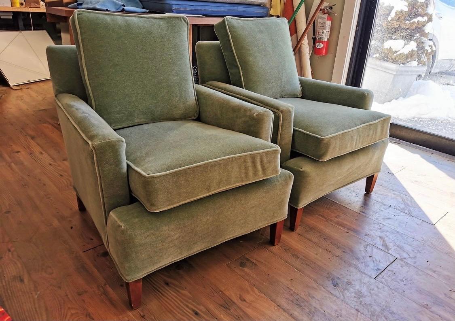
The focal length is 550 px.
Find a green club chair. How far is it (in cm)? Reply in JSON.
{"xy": [161, 144], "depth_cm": 221.2}
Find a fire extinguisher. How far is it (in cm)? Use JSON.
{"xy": [323, 31], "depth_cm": 367.5}
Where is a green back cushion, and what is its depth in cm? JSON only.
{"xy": [135, 66], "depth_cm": 236.1}
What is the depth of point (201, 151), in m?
2.128
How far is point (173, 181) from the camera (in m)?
2.018
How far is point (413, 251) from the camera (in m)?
2.407
